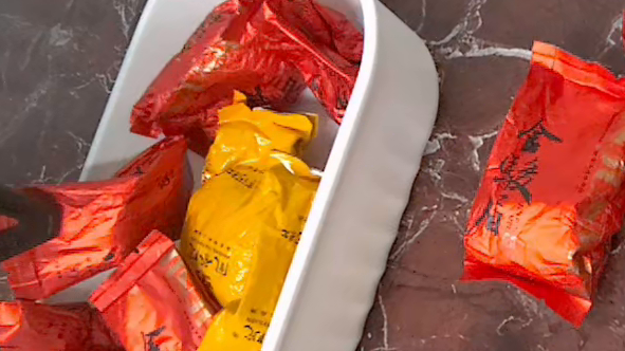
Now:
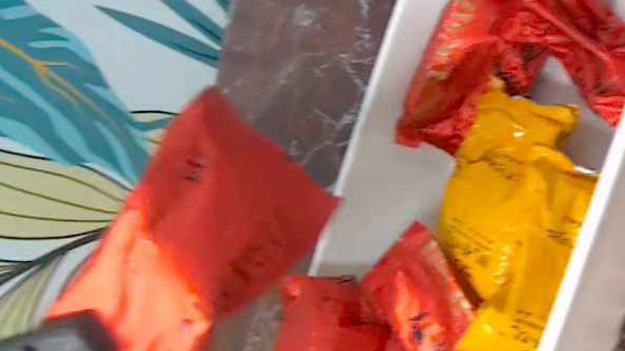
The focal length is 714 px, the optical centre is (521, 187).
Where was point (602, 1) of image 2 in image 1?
[340, 15]
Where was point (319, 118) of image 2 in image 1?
[72, 141]
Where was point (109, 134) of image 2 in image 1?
out of view
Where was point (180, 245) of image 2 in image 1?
moved
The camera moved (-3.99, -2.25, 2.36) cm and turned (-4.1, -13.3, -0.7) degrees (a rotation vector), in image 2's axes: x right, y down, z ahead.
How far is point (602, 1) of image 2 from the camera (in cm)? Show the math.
Match in image 1: (340, 15)
Lens distortion: small, but non-square pixels can throw off triangulation
Estimated depth ≈ 32.7 cm
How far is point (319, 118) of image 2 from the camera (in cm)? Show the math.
Match in image 1: (72, 141)
Lens distortion: small
With the camera's turn undone = (72, 141) rotated by (4.1, 13.3, 0.7) degrees = (276, 93)
Disparity in x = 276 - 319 = -43 px
Pixels from centre = 276 - 521 = -245 px
Depth = (focal length × move right - pixels from centre × move ahead) / disparity = (714 × (-3.99) - (-245) × 2.36) / (-43) = (-2848.86 - (-578.2)) / (-43) = -2270.66 / (-43) = 52.8 cm
